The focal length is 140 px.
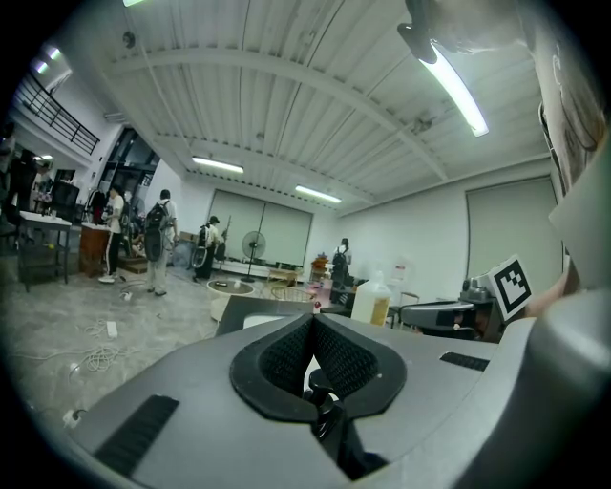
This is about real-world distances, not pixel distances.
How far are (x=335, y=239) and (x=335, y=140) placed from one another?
3.533 metres

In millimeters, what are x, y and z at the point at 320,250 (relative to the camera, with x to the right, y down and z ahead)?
(392, 234, 5017)

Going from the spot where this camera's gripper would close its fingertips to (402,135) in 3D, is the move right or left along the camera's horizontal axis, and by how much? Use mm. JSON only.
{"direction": "right", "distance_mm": 1160}

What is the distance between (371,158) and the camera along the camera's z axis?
2258 millimetres

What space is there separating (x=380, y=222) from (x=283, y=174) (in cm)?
281.0

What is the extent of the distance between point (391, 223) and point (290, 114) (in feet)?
10.131

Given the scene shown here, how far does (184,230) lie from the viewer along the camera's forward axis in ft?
11.511

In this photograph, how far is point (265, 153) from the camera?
260.1 centimetres

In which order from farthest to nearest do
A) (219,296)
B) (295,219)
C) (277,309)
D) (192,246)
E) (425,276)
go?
(295,219), (192,246), (425,276), (219,296), (277,309)

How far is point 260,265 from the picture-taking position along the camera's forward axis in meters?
4.218

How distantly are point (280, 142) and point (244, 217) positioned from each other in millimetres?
2719

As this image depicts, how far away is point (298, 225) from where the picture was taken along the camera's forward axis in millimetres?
4848

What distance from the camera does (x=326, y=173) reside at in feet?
10.036

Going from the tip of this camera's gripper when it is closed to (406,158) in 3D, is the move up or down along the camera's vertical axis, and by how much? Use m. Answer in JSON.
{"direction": "up", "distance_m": 1.538}

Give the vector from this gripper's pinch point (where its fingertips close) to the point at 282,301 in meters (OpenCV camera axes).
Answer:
(-0.160, 0.270, 0.666)

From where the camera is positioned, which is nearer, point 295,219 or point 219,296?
point 219,296

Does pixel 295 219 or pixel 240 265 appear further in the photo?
pixel 295 219

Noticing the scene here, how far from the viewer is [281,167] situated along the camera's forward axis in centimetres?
277.3

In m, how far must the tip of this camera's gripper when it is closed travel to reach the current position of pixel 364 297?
0.315

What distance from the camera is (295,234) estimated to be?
481.1 centimetres

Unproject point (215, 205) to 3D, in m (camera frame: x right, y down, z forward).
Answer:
(-2.920, -1.193, 3.967)

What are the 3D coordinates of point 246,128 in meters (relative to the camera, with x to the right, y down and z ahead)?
(-1.053, -1.959, 1.948)

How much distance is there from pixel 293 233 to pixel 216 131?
3506 mm

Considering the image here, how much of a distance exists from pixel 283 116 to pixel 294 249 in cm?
372.8

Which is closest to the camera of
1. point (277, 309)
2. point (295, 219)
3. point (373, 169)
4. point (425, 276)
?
point (277, 309)

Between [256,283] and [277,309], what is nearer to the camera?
[277,309]

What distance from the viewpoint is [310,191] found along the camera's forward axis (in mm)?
3248
